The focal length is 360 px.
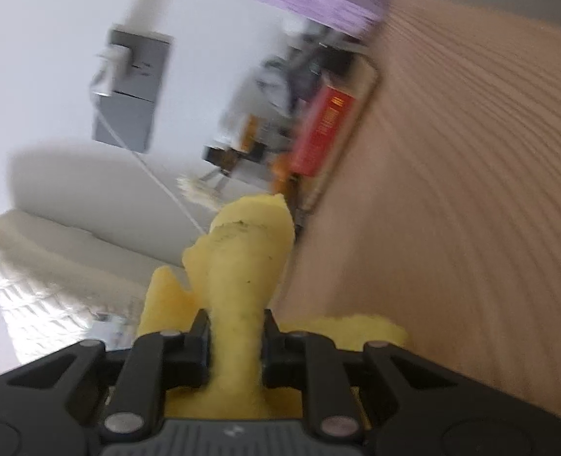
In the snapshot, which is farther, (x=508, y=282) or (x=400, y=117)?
(x=400, y=117)

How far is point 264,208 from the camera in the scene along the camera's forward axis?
16.0 centimetres

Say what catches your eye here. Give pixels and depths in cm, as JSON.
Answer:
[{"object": "yellow cloth", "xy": [241, 279], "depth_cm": 12.0}]

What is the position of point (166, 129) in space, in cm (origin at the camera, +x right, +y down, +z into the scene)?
(-15.7, -13.8, 48.1)

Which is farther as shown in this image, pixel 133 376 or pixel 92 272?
pixel 92 272

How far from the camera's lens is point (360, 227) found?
21.9 centimetres

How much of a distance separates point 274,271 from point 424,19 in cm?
19.0

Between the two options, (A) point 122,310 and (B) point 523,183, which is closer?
(B) point 523,183

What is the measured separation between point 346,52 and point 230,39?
0.17 m

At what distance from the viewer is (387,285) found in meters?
0.17

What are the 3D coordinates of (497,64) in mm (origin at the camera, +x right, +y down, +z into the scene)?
(93, -67, 122)

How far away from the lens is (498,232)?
0.11m

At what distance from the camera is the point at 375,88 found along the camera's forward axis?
0.841 ft

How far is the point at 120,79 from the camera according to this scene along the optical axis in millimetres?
406

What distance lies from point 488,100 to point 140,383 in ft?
0.50

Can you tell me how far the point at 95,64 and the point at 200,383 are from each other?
47.9 cm

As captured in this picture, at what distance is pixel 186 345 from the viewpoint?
9.0cm

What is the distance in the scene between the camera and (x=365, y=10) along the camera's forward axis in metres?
0.26
